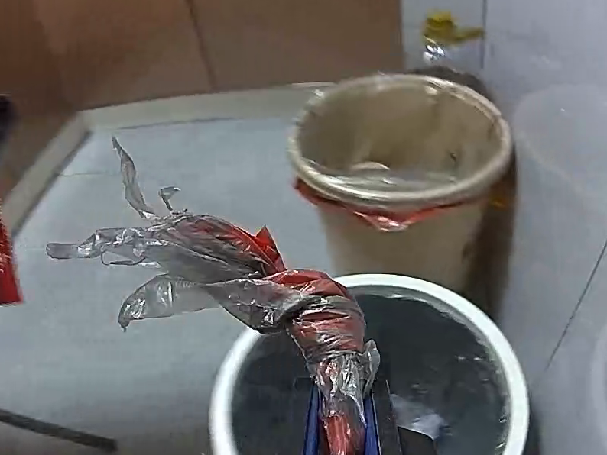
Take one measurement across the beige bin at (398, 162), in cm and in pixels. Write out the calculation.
True span ≈ 21.9 cm
Edges: (294, 164), (491, 188)
Span in pixels = √((491 - 294)² + (188 - 164)²) = 198 px
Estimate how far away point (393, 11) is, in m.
0.868
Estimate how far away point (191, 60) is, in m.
1.002
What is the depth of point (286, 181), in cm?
94.0
